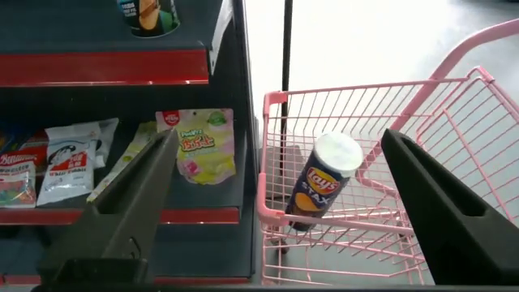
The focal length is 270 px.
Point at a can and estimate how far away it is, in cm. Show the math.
Location: (334, 161)
Opposite edges: (303, 168), (343, 187)
Size in pixels = √((343 - 303)² + (187 - 168)²) = 44 px
True size ≈ 6.2 cm
Distance = focal length × true size / size in pixels = 270 × 6.2 / 44 = 38.0 cm
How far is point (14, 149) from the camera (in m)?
0.757
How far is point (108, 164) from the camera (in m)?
0.730
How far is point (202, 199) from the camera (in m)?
0.657
